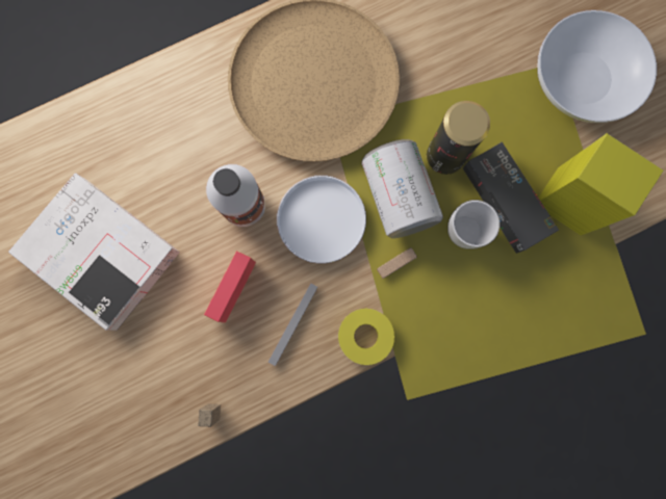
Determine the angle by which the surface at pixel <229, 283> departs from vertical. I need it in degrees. 89
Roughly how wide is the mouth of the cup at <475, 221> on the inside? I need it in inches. 2.2
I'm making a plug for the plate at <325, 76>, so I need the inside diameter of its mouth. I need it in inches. 8.8
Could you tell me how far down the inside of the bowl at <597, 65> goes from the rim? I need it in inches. 1.6
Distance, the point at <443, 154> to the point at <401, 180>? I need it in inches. 2.4
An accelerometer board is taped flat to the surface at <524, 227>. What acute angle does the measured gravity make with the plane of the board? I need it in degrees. 90
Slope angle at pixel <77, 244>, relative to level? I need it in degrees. 0
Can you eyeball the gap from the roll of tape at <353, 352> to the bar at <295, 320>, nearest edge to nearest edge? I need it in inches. 2.0
